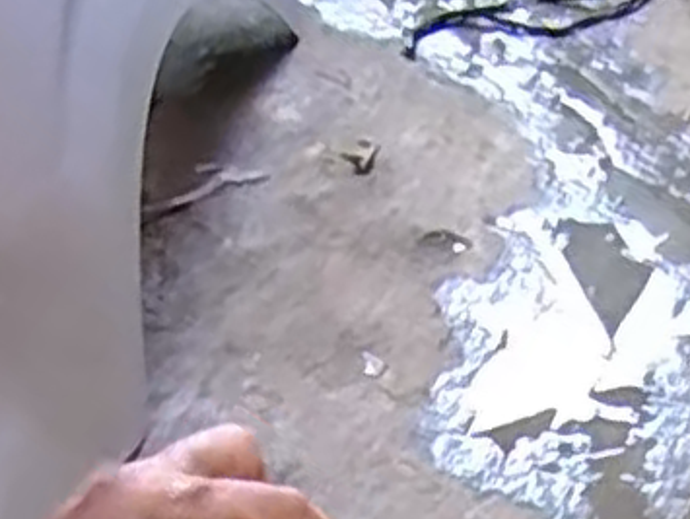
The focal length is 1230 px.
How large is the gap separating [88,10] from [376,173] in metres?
0.431

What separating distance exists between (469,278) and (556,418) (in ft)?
0.667

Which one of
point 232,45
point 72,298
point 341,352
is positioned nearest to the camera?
point 72,298

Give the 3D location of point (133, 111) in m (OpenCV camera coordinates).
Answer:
(-0.189, -0.132, 1.105)

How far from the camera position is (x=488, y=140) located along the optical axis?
1.450 m

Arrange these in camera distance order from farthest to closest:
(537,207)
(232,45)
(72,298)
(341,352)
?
(232,45) → (537,207) → (341,352) → (72,298)

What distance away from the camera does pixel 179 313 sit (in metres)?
1.208

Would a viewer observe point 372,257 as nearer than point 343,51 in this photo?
Yes

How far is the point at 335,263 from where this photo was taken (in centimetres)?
127.1

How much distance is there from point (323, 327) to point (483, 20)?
2.164ft

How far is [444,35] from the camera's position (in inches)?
64.39

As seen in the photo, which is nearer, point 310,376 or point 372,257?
point 310,376

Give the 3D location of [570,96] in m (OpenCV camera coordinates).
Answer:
(0.282, -0.204, 1.532)

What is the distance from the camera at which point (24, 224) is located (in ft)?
3.257

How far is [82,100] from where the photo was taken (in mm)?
1040

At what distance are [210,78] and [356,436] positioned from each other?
62.6 cm

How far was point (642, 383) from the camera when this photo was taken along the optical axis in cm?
112.9

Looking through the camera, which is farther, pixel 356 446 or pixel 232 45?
pixel 232 45

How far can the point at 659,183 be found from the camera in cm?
138.0

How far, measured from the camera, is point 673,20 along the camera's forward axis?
1.672 metres

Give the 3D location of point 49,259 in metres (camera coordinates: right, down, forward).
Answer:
(-0.244, 0.000, 1.023)

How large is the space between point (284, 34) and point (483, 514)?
0.811 m

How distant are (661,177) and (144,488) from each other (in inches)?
44.72
